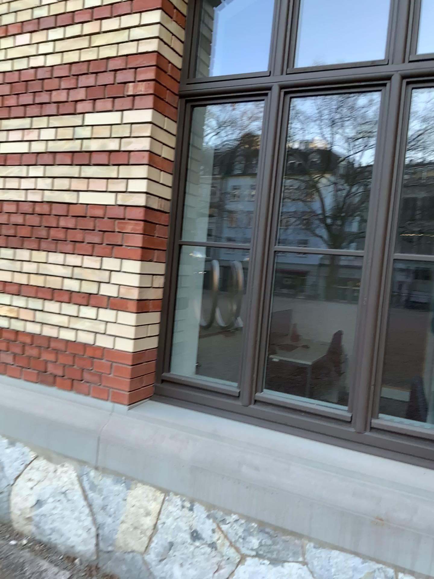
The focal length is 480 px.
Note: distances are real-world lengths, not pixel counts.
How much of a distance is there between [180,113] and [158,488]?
194cm

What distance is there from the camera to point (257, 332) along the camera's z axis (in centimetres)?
244

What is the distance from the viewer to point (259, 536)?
2088 mm

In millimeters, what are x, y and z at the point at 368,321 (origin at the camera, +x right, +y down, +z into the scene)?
(704, 175, 2215)

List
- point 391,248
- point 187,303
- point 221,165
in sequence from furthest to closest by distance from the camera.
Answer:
point 221,165
point 187,303
point 391,248

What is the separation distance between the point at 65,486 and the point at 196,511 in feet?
2.61

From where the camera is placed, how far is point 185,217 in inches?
116

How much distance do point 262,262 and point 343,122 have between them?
1.84 metres

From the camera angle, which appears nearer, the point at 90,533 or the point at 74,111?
the point at 90,533

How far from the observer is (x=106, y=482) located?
2447mm

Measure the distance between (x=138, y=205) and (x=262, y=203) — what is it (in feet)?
2.17

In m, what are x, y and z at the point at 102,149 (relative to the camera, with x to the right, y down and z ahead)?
(-0.62, -0.73, 2.61)

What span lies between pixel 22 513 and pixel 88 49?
2613 mm

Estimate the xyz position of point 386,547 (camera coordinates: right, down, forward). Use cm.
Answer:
(66, 102, 185)

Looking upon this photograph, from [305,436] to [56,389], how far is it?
1437mm

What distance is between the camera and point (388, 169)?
2.17 metres

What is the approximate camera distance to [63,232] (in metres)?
2.72

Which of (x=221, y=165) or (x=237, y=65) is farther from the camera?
(x=221, y=165)

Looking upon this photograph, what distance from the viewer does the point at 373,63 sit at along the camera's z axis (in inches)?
87.3

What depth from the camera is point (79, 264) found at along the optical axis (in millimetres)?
2670

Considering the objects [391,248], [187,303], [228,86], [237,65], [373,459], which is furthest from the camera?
[237,65]

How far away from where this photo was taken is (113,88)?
101 inches

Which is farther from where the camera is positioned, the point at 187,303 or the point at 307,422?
the point at 187,303
